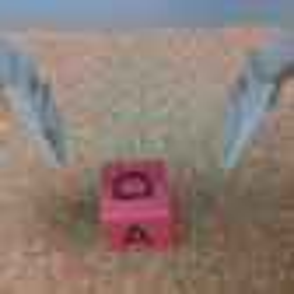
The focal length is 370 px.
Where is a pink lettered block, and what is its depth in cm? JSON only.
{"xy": [134, 201], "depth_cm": 17.7}
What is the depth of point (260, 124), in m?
0.253
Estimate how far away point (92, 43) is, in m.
0.308
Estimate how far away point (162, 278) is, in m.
0.194
